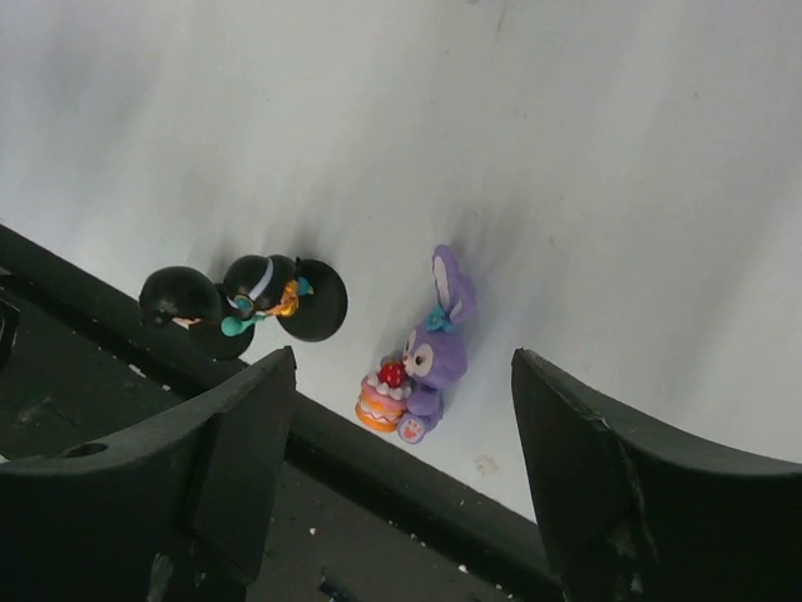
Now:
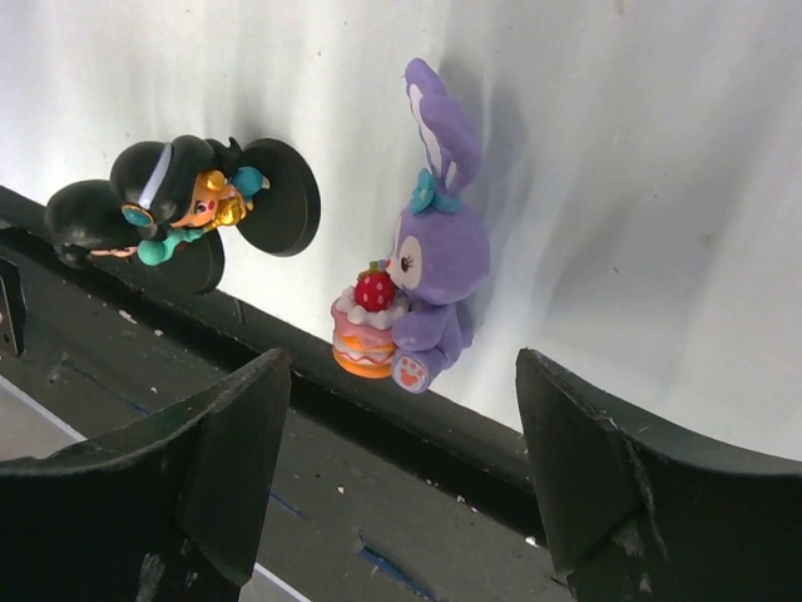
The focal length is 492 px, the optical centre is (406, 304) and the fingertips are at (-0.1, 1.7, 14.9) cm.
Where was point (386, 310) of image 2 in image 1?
[400, 388]
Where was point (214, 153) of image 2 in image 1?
[294, 269]
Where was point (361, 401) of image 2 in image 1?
[337, 461]
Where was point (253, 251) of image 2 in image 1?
[284, 335]
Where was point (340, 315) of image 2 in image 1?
[369, 387]
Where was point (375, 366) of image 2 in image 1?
[387, 424]
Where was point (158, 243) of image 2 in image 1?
[239, 321]
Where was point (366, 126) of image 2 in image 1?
[391, 271]
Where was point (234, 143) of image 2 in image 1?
[299, 261]
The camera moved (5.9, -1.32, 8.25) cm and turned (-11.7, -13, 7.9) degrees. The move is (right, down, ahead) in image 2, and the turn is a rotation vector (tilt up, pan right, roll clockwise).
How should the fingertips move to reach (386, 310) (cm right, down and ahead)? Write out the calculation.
Match in image 1: (400, 388)
Lens distortion: small
Corrected for the turn = (400, 388) rotated by (11.7, 13, -7.9) degrees = (518, 280)
Shift in x = 518 - 386 = 132 px
Pixels from centre = 518 - 406 = 112 px
Depth = (focal length × move right - pixels from centre × move ahead) / shift = (492 × 5.9 - 112 × 8.25) / 132 = (2902.8 - 924) / 132 = 1978.8 / 132 = 15.0 cm
Right of the camera = (x - centre x) × depth / focal length = (386 - 406) × 15.0 / 492 = -0.6 cm
Down from the camera = (y - centre y) × depth / focal length = (310 - 304) × 15.0 / 492 = 0.2 cm
From the fingertips = (right, down, depth) - fingertips = (-0.6, 0.2, 15.0) - (-0.1, 1.7, 14.9) = (-0.5, -1.5, 0.1) cm
Between the fingers? maybe
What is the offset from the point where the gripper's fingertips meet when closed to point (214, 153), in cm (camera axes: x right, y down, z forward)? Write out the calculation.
Match in image 1: (294, 269)
Lens distortion: small
Corrected for the turn = (294, 269) rotated by (11.7, 13, -7.9) degrees = (395, 176)
Shift in x = 395 - 214 = 181 px
Pixels from centre = 395 - 406 = -11 px
Depth = (focal length × move right - pixels from centre × move ahead) / shift = (492 × 5.9 - (-11) × 8.25) / 181 = (2902.8 - (-90.75)) / 181 = 2993.55 / 181 = 16.5 cm
Right of the camera = (x - centre x) × depth / focal length = (214 - 406) × 16.5 / 492 = -6.4 cm
Down from the camera = (y - centre y) × depth / focal length = (153 - 304) × 16.5 / 492 = -5.1 cm
From the fingertips = (right, down, depth) - fingertips = (-6.4, -5.1, 16.5) - (-0.1, 1.7, 14.9) = (-6.3, -6.8, 1.6) cm
Between the fingers? no
